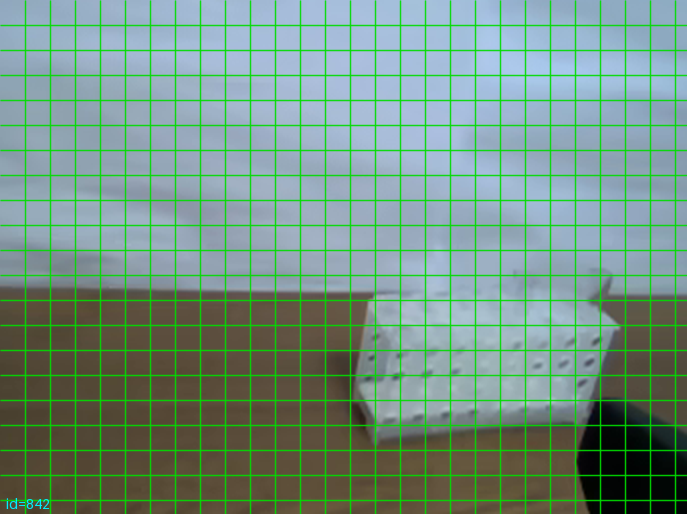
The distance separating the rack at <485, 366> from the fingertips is 42 cm.
